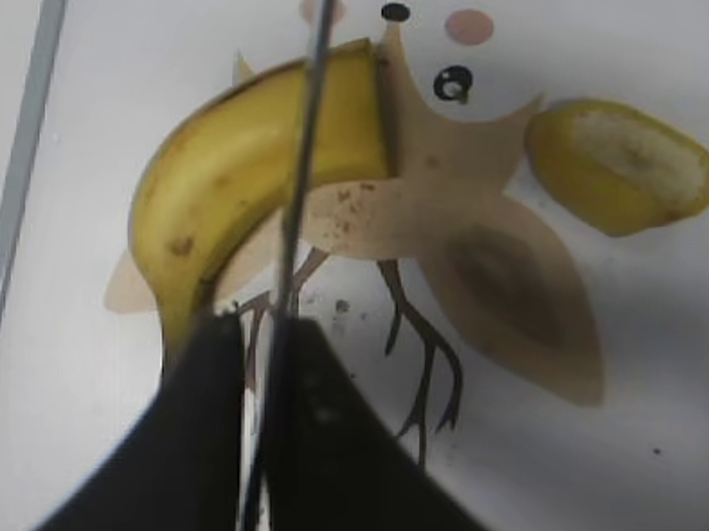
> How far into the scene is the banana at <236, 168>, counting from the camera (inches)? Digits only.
9.2
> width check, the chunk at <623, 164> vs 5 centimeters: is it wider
No
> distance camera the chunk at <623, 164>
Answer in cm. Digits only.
22.5
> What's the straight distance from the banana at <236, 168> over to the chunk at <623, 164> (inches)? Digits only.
3.9
